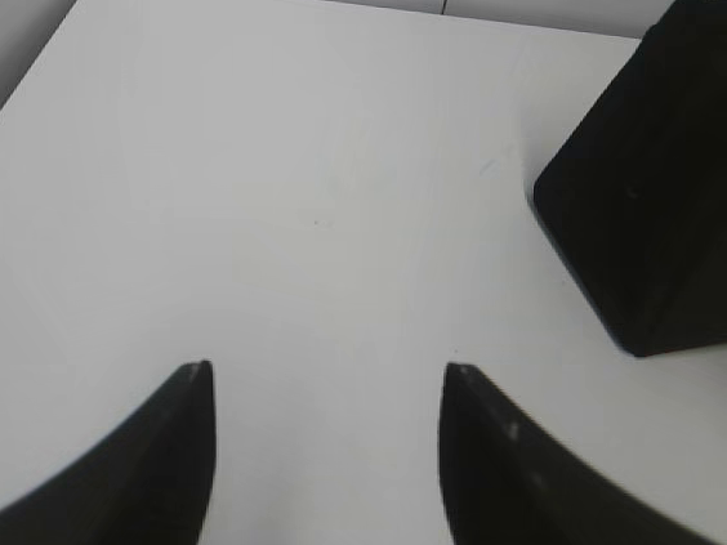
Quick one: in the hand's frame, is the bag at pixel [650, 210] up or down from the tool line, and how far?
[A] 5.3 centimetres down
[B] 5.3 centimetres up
A
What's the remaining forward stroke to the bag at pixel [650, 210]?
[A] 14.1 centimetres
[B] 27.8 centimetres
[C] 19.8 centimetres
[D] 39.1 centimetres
B
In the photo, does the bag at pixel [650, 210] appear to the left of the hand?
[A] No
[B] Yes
A
